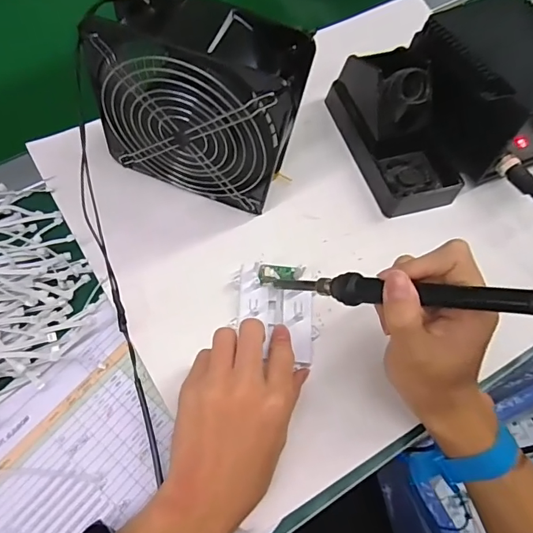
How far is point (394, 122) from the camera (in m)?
0.38
